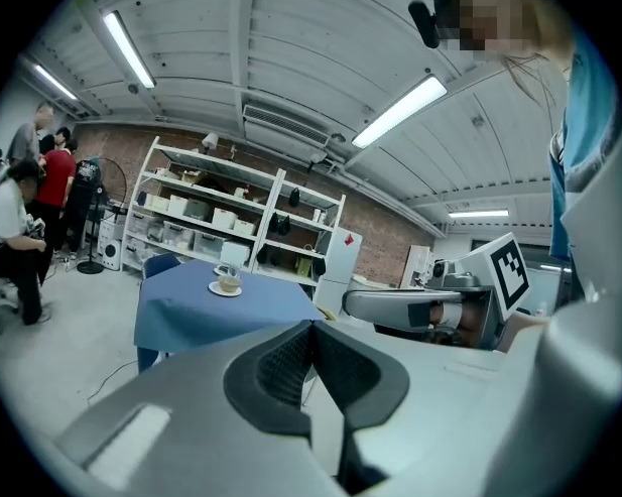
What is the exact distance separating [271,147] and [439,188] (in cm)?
320.5

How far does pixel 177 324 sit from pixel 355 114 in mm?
2478

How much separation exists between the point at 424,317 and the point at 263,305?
2.084 feet

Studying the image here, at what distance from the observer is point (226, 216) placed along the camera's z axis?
175.6 centimetres

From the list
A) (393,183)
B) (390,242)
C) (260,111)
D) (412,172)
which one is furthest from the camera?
(390,242)

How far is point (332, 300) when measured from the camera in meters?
2.354

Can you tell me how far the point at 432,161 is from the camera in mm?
1794

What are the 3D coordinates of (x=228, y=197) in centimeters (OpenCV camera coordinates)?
(-102.7, -64.2, 171.2)

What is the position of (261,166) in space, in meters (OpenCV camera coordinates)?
(-0.847, -1.405, 2.372)

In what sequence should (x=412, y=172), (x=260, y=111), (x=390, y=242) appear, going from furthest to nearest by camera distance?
1. (x=390, y=242)
2. (x=412, y=172)
3. (x=260, y=111)

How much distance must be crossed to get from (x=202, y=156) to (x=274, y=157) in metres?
1.233

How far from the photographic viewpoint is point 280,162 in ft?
8.086

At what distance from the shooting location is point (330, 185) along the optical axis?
9.172ft

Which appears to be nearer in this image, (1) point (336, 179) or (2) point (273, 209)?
(2) point (273, 209)

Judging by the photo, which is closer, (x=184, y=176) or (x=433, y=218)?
(x=184, y=176)

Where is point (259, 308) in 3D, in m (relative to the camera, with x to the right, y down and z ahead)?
(-0.212, 0.250, 0.586)

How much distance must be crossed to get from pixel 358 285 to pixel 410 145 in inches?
94.12

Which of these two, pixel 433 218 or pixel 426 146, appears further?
pixel 433 218

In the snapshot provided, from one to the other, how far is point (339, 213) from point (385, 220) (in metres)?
1.739

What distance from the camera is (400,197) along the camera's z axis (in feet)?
10.788

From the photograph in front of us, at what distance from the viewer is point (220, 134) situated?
1988 millimetres

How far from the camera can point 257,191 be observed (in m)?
2.378

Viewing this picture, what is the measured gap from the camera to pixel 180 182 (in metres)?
1.489
